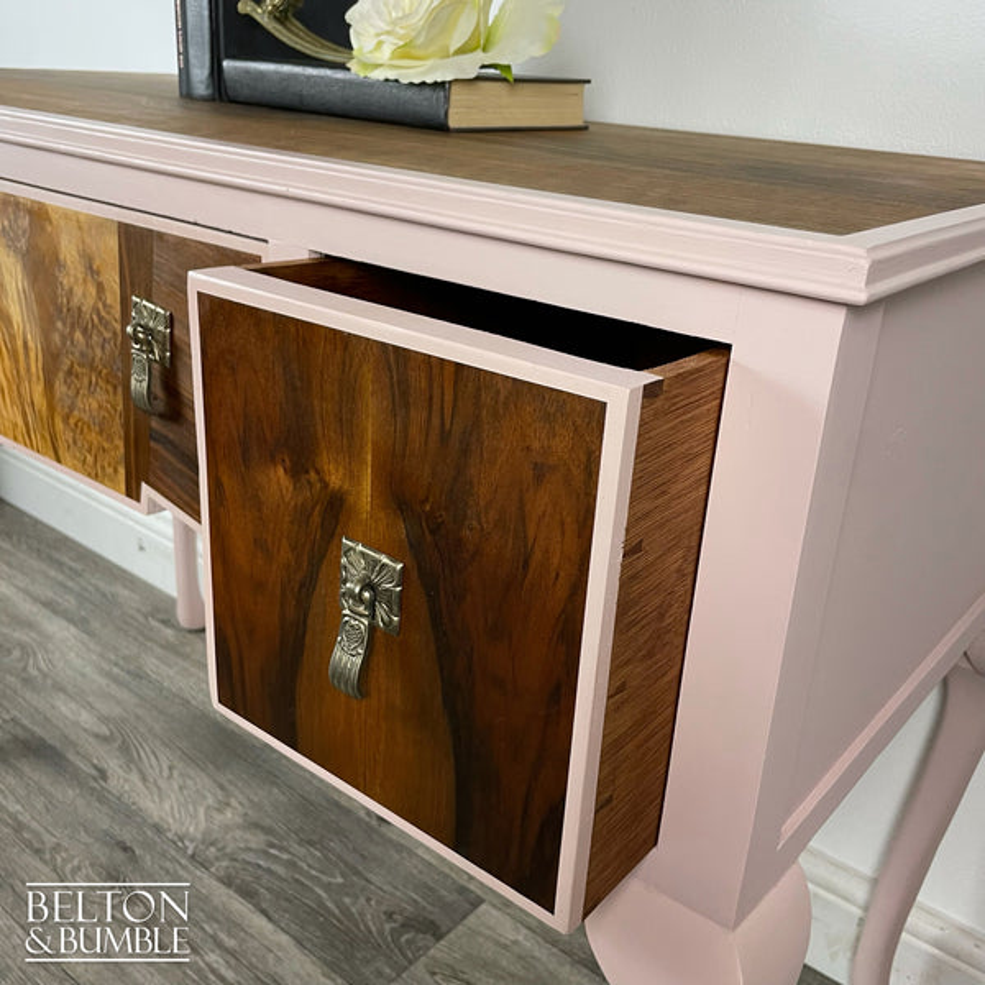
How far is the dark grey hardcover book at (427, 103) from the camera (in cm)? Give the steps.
Edge pixels: (223, 89), (583, 105)
Physical size: about 24.7 cm
Size in pixels = sqrt((583 - 223)^2 + (105 - 89)^2) = 360 px
Focal length: about 1060 px
Distance = focal length * physical size / size in pixels = 1060 * 24.7 / 360 = 72.7 cm
